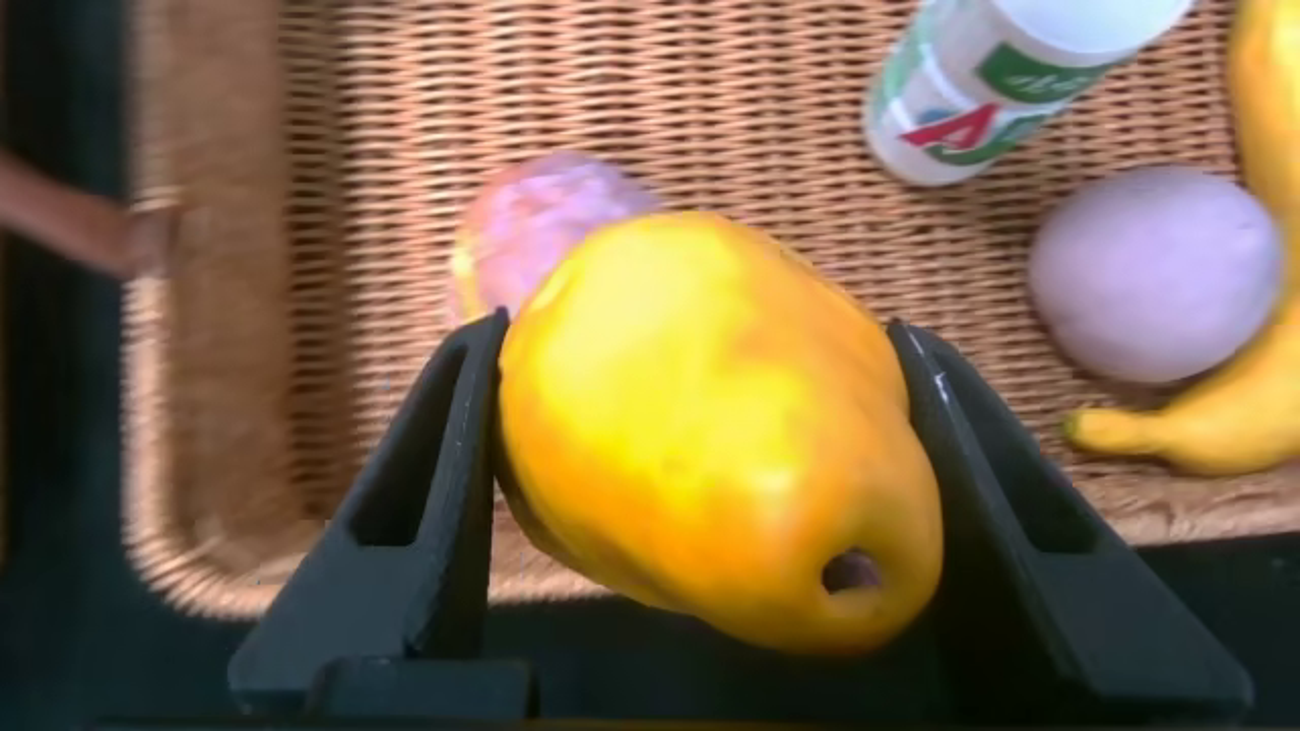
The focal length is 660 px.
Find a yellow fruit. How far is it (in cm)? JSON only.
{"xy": [724, 478], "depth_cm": 7.3}
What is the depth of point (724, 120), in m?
0.242
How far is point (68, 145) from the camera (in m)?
0.238
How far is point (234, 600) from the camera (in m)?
0.161
